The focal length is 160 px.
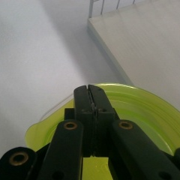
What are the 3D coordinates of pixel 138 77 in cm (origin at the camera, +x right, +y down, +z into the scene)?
(4.9, -1.3, 17.2)

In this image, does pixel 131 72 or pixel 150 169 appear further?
pixel 131 72

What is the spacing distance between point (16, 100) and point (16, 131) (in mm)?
33

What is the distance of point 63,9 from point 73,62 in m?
0.093

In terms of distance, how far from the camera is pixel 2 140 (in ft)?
0.494

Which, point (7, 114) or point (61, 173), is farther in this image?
point (7, 114)

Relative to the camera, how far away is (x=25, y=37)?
0.206 m

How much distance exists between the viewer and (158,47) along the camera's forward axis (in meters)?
0.192

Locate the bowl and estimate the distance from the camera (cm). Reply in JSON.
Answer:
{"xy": [154, 115], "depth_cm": 15.0}

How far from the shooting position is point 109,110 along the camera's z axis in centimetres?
8.0

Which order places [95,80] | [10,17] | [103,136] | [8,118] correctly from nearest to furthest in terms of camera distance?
[103,136]
[8,118]
[95,80]
[10,17]

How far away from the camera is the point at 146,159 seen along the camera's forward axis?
54mm

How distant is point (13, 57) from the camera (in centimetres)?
19.2

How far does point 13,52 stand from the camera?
19.5 centimetres

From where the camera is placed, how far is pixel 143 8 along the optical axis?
219mm

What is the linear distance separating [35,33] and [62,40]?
0.128 ft

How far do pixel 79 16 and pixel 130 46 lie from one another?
0.087 metres

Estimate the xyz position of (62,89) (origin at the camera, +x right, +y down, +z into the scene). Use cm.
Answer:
(-3.1, -0.1, 17.8)
